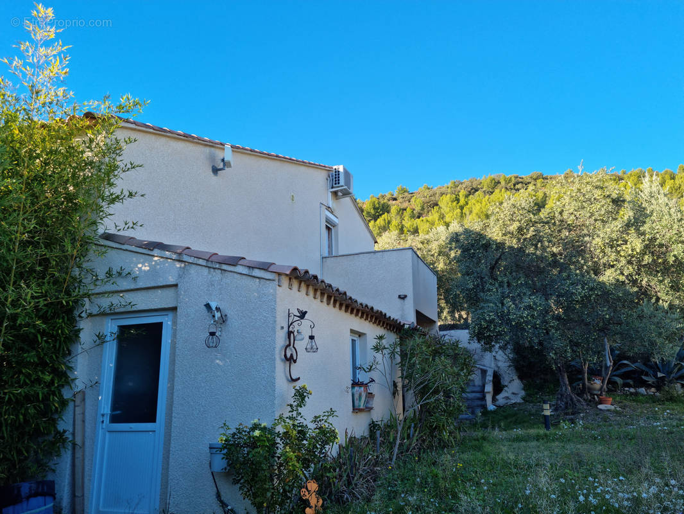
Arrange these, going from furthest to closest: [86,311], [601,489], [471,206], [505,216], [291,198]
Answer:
1. [471,206]
2. [505,216]
3. [291,198]
4. [86,311]
5. [601,489]

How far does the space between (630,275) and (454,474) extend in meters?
10.5

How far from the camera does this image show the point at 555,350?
12602 millimetres

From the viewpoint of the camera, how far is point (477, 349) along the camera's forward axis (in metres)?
19.1

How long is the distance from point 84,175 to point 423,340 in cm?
651

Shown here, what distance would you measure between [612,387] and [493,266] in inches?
256

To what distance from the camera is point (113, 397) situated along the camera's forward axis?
611 centimetres

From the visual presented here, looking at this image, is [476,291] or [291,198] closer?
[291,198]

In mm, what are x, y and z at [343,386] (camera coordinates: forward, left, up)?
(7398, -25, -2038)

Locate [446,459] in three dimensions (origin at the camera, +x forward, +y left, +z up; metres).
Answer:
(7.22, -1.60, -3.10)

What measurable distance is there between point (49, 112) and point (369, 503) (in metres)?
6.33

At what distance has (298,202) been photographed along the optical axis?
11984 millimetres

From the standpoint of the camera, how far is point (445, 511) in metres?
5.11

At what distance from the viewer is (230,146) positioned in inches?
379

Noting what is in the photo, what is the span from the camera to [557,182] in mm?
15898

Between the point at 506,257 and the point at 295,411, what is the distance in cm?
1097

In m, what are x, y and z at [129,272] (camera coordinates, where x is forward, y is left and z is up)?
(6.16, 2.79, -0.20)

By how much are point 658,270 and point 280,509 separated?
1399 cm

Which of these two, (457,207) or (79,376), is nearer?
(79,376)

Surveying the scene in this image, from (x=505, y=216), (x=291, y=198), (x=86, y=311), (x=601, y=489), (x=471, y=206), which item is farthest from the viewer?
(x=471, y=206)

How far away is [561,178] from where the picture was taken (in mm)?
15773

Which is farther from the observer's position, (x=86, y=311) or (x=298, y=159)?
(x=298, y=159)

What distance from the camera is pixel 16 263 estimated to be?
5.32 metres
